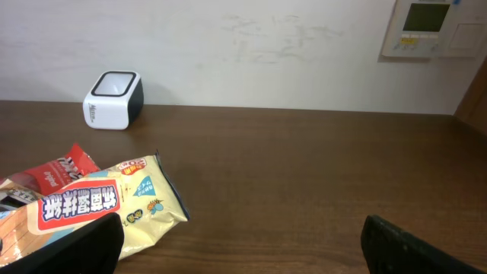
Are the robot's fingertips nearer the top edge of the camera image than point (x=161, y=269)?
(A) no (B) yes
B
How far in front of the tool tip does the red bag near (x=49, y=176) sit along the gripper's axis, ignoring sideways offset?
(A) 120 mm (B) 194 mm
B
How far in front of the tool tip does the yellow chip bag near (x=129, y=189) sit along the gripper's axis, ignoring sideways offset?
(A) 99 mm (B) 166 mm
B
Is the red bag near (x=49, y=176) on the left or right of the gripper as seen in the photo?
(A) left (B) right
A
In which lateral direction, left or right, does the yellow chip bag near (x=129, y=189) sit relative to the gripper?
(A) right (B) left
B
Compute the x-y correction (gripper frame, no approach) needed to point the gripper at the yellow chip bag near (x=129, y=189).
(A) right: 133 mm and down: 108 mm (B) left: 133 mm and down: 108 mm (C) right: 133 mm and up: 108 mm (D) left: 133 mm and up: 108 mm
B
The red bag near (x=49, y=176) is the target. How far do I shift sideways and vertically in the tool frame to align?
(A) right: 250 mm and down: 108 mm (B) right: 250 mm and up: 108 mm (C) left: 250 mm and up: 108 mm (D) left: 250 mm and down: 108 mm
D
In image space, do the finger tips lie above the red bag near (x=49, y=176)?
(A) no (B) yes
A
